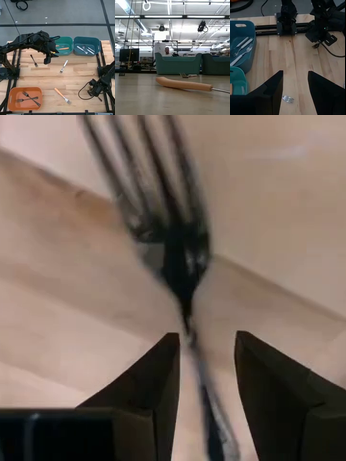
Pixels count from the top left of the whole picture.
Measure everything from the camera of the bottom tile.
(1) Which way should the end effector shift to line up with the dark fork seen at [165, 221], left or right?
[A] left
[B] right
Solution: [A]
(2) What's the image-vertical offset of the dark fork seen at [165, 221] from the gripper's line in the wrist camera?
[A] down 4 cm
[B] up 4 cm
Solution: [B]
